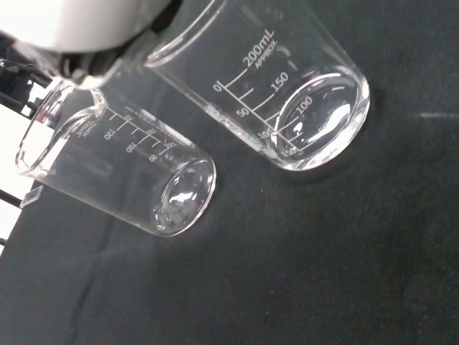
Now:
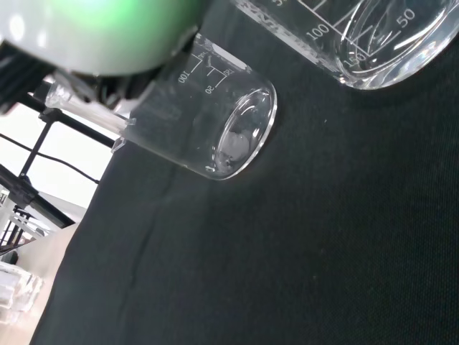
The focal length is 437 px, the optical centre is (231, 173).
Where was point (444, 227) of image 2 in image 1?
[358, 270]
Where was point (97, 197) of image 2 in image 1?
[7, 254]
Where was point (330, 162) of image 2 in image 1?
[270, 223]
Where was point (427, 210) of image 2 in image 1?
[346, 258]
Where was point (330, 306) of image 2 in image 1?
[283, 332]
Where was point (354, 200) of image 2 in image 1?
[293, 252]
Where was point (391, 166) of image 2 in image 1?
[317, 227]
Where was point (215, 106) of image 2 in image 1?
[160, 173]
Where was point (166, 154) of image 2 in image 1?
[122, 216]
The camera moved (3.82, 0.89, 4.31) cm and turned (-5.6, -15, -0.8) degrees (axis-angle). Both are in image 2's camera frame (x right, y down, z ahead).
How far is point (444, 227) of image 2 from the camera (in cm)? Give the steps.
Match in image 1: (358, 270)
Lens distortion: small
With the camera's turn undone = (358, 270) rotated by (5.6, 15, 0.8) degrees = (491, 237)
Parallax in x = 491 - 444 = 47 px
Pixels from centre = 491 - 231 = 260 px
Depth = (focal length * move right - pixels from centre * move ahead) / parallax = (437 * 3.82 - 260 * 4.31) / 47 = (1669.34 - 1120.6) / 47 = 548.74 / 47 = 11.7 cm
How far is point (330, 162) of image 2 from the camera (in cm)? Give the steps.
Match in image 1: (270, 223)
Lens distortion: small
With the camera's turn undone = (270, 223) rotated by (5.6, 15, 0.8) degrees = (390, 183)
Parallax in x = 390 - 330 = 60 px
Pixels from centre = 390 - 231 = 159 px
Depth = (focal length * move right - pixels from centre * move ahead) / parallax = (437 * 3.82 - 159 * 4.31) / 60 = (1669.34 - 685.29) / 60 = 984.05 / 60 = 16.4 cm
